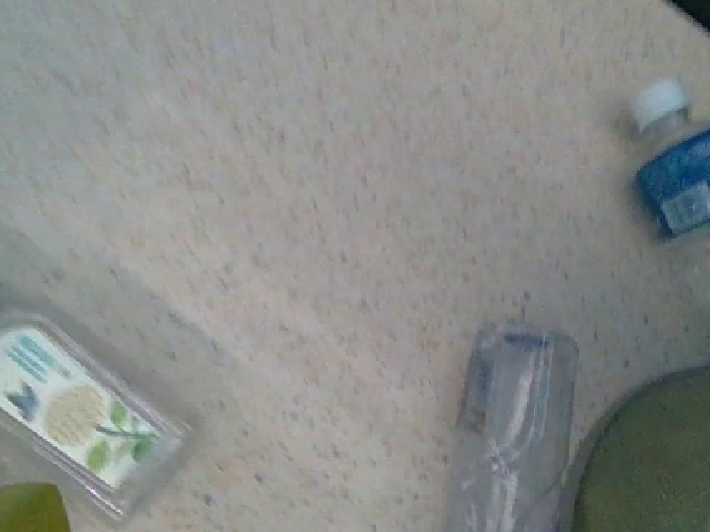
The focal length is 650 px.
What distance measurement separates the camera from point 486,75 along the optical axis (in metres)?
0.414

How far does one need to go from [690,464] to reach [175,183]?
0.938 feet

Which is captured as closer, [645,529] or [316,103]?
[645,529]

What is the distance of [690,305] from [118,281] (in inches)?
13.27

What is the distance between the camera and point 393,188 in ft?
1.253

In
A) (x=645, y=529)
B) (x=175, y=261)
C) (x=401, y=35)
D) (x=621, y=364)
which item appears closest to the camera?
(x=645, y=529)

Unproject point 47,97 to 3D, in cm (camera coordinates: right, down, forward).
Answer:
(-16.8, -9.2, 36.0)

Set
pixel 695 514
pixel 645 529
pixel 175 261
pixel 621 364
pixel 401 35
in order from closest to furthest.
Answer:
pixel 695 514, pixel 645 529, pixel 175 261, pixel 621 364, pixel 401 35

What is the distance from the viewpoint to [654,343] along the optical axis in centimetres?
38.6

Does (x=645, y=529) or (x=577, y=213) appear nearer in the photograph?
(x=645, y=529)

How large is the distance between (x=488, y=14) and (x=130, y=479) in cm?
35.0

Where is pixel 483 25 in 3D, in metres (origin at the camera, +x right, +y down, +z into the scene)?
(0.084, -0.157, 0.424)

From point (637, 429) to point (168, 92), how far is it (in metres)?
0.311

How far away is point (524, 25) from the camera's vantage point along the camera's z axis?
1.413ft

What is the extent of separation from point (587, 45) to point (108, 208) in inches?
12.75

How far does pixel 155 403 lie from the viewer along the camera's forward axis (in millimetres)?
276

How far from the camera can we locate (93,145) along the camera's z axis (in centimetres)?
35.7

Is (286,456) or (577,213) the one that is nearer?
(286,456)

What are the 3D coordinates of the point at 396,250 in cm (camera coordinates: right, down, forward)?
(2.4, -0.9, 37.2)

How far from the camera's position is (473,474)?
12.03 inches

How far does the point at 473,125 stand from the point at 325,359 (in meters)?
0.173

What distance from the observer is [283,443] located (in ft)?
1.092

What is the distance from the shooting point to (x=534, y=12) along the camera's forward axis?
0.435m
